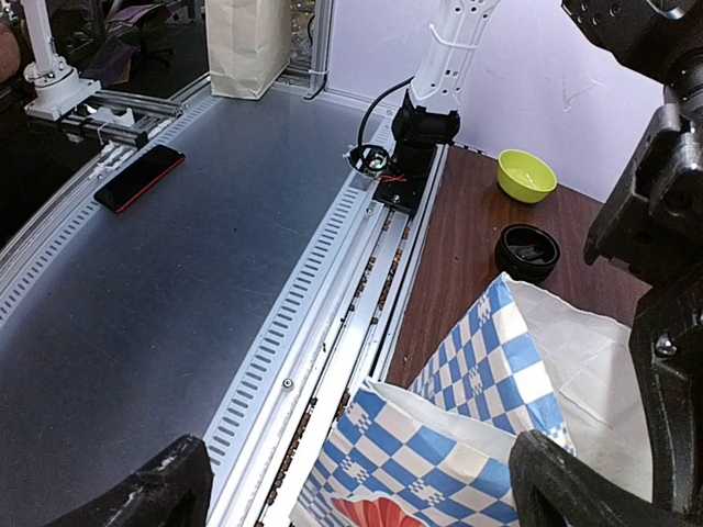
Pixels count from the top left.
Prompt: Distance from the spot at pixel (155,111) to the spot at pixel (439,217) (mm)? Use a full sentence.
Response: In the real scene, the spot at pixel (439,217) and the spot at pixel (155,111) are separated by 589 mm, point to point.

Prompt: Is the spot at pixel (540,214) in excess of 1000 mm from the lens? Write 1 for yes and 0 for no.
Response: 0

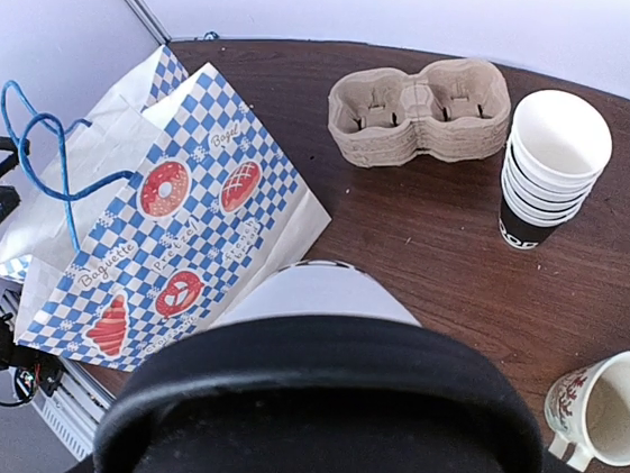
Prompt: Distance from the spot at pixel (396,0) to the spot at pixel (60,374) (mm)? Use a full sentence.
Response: In the real scene, the spot at pixel (60,374) and the spot at pixel (396,0) are separated by 829 mm, point to point.

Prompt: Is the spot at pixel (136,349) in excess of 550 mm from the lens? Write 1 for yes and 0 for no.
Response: 0

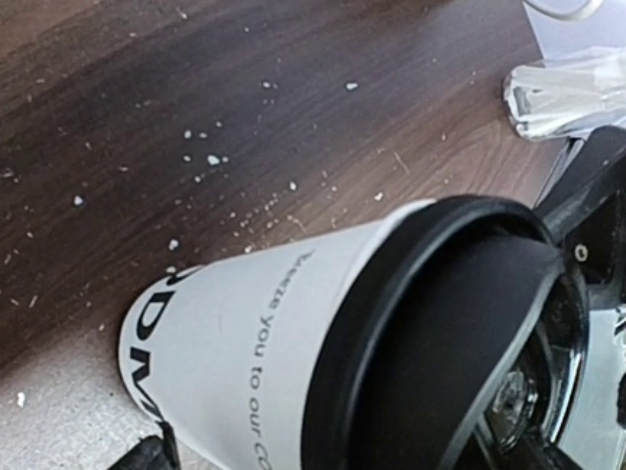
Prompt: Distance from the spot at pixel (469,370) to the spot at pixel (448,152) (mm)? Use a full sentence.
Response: In the real scene, the spot at pixel (448,152) and the spot at pixel (469,370) are separated by 278 mm, point to point.

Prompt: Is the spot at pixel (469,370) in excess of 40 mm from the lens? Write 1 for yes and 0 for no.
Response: 1

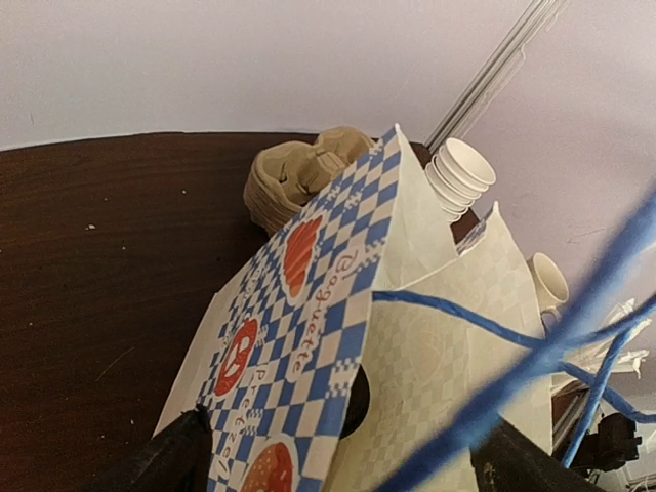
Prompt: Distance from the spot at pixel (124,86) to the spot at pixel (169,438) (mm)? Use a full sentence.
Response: In the real scene, the spot at pixel (169,438) and the spot at pixel (124,86) are separated by 514 mm, point to point.

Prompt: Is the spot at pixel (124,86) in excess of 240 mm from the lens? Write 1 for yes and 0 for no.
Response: 1

